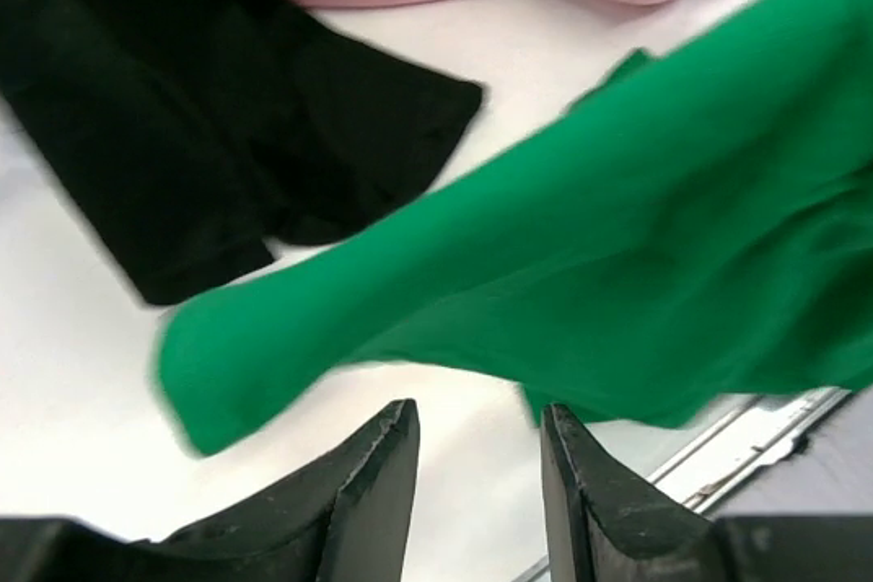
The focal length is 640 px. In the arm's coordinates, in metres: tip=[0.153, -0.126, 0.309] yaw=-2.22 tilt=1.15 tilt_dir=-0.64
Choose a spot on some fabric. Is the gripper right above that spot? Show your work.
Fabric: at (790, 209)
Going straight down, the gripper lands at: (504, 480)
Gap right in the picture ≈ 0.063 m
Gap up in the picture ≈ 0.036 m
Picture right, in the arm's axes = (cos(yaw), sin(yaw)) = (cos(-2.22), sin(-2.22)) = (-0.605, -0.797)
Picture up, in the arm's axes = (-sin(yaw), cos(yaw)) = (0.797, -0.605)
Move = gap right * picture right + gap up * picture up = 0.063 * (-0.605, -0.797) + 0.036 * (0.797, -0.605) = (-0.009, -0.072) m
Target = tip + move = (0.153, -0.126) + (-0.009, -0.072) = (0.144, -0.198) m
Distance to move = sqrt((-0.009)^2 + (-0.072)^2) = 0.073 m
Lined up (within 0.02 m)? 0.073 >= 0.02, so no
